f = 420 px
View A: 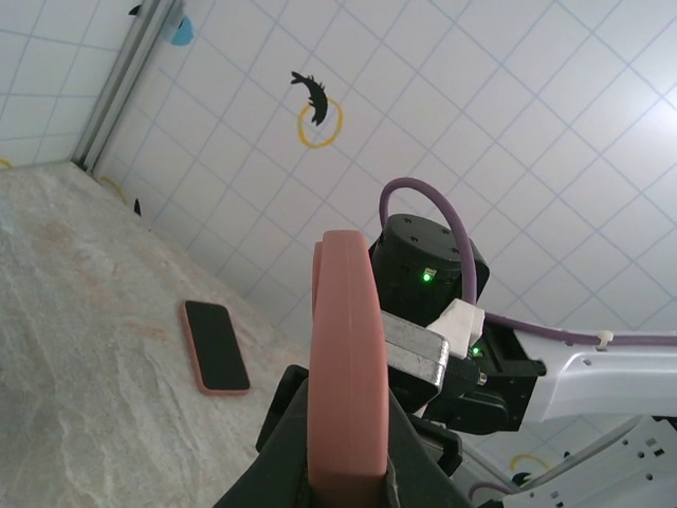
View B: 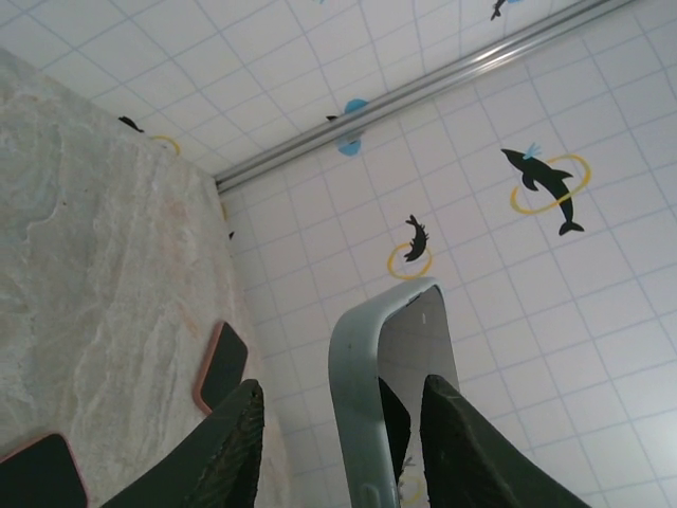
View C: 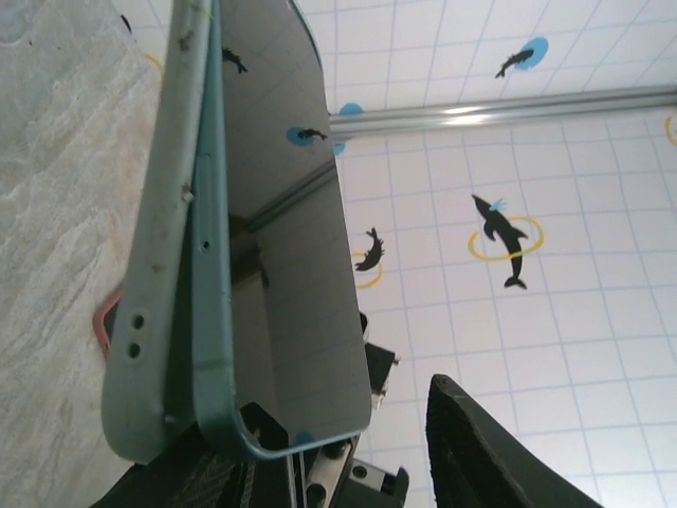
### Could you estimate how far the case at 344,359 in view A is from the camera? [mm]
Looking through the camera, the case at 344,359 in view A is about 68 millimetres away.

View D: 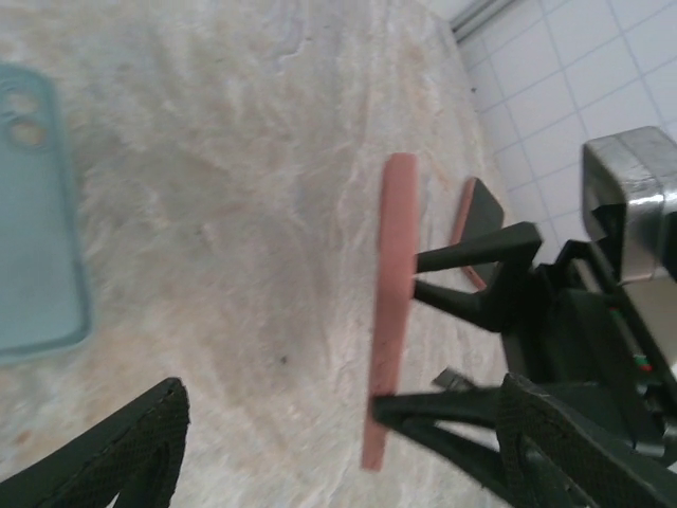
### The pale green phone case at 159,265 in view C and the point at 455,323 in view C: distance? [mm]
In the real scene, the pale green phone case at 159,265 in view C and the point at 455,323 in view C are separated by 671 millimetres, point to point.

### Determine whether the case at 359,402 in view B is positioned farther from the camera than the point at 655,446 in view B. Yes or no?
no

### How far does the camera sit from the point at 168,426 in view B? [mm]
The point at 168,426 in view B is at a depth of 453 millimetres.

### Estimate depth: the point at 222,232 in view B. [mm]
The point at 222,232 in view B appears at a camera distance of 757 millimetres.

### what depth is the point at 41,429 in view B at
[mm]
Judging by eye, the point at 41,429 in view B is 326 millimetres from the camera.

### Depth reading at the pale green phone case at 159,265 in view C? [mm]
Judging by eye, the pale green phone case at 159,265 in view C is 73 millimetres from the camera.

